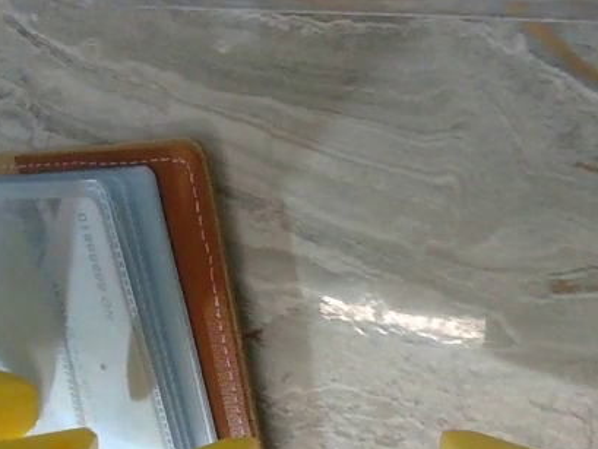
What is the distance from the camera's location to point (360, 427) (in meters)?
0.127

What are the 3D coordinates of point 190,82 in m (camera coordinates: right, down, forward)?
(-0.022, -0.029, 0.119)

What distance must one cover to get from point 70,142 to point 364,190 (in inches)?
2.89

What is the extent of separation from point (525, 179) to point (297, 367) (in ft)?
0.216

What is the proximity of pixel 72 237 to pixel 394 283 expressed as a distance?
68mm

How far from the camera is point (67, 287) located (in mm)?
130

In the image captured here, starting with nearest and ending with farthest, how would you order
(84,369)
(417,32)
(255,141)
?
(417,32) → (255,141) → (84,369)

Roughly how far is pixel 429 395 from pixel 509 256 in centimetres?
3.6

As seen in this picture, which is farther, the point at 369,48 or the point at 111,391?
the point at 111,391

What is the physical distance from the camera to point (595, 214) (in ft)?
0.300

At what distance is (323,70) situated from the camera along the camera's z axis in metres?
0.105

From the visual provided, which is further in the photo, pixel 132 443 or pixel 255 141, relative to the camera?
pixel 132 443

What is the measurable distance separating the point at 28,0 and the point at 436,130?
0.312 feet

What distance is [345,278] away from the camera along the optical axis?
11.7cm

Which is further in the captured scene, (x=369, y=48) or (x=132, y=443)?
(x=132, y=443)

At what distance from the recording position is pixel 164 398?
0.417 feet

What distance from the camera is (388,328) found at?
0.116 meters

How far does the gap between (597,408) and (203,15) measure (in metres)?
0.106

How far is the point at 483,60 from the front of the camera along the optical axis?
93 mm

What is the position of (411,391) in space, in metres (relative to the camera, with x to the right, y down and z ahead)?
(0.024, 0.035, 0.118)

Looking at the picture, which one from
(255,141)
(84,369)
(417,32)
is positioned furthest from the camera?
(84,369)

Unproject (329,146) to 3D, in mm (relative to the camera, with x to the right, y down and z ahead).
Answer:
(6, -15, 110)

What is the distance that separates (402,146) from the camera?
0.103 metres
